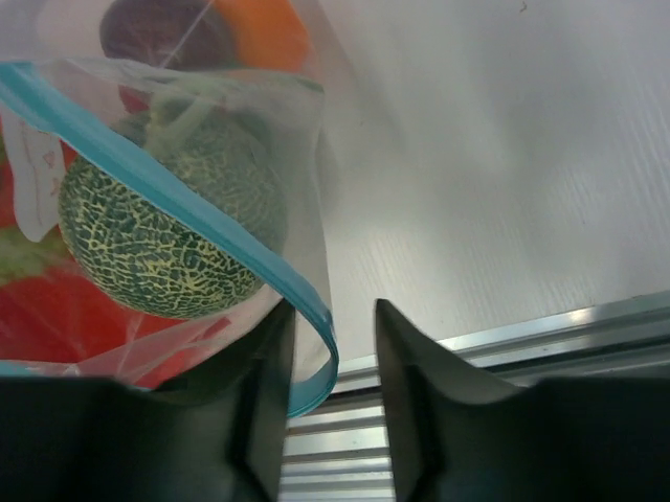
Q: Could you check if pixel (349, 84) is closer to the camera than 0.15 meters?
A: nope
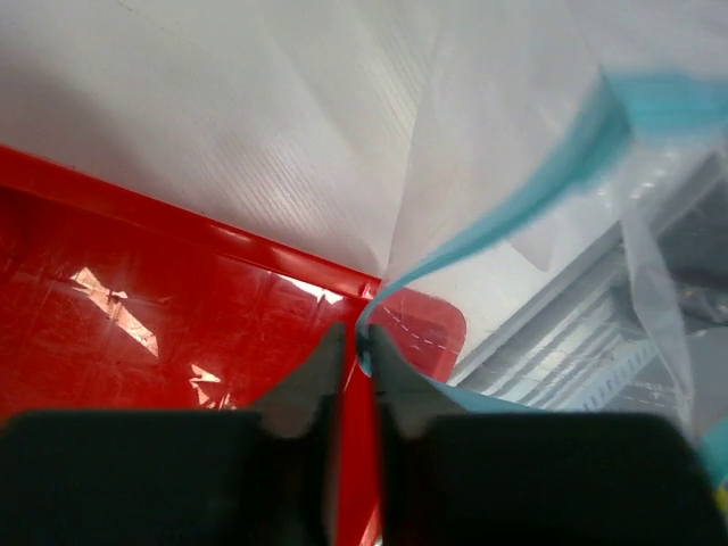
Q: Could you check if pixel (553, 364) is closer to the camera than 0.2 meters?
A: nope
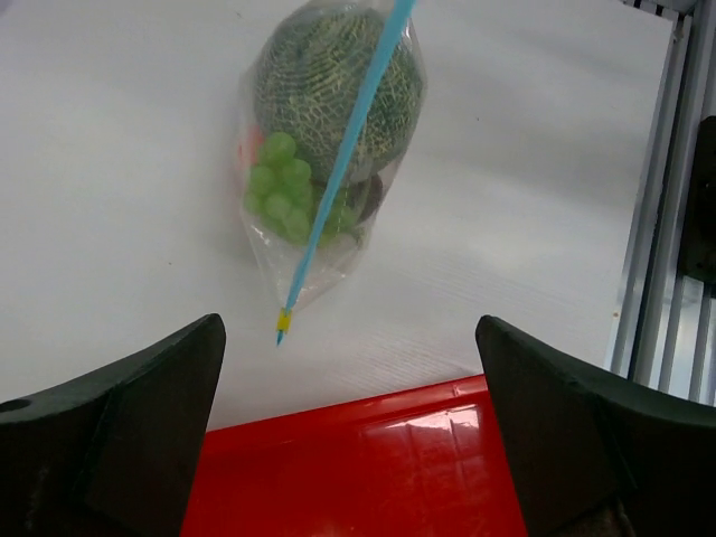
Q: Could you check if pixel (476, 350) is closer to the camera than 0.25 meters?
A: nope
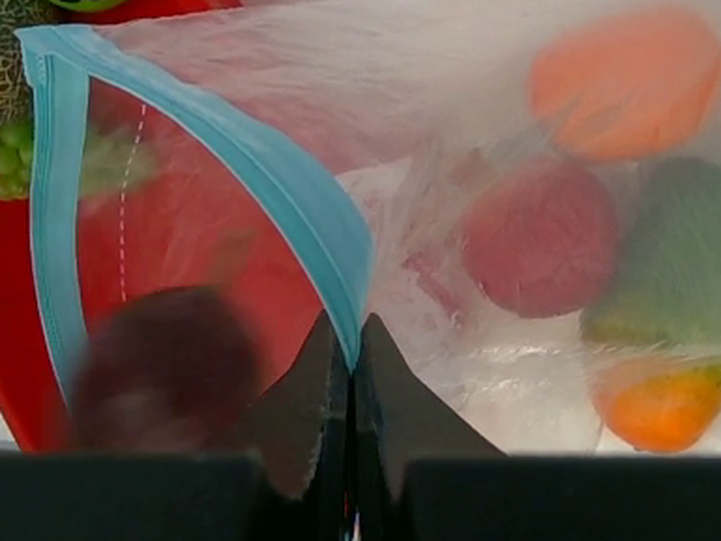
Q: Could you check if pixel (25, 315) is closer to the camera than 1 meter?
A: yep
